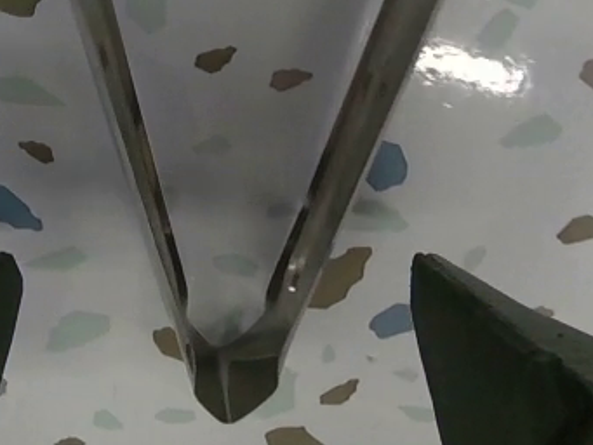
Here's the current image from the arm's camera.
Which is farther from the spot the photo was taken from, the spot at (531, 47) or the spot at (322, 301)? The spot at (322, 301).
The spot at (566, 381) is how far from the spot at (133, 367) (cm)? ~13.1 cm.
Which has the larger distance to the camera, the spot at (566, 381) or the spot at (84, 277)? The spot at (84, 277).
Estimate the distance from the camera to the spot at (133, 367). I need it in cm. ~18.9 cm.
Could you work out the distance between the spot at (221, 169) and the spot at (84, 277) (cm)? ~4.6 cm.
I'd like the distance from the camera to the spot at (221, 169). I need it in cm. ~15.5 cm.
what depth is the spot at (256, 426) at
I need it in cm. ~20.9 cm.
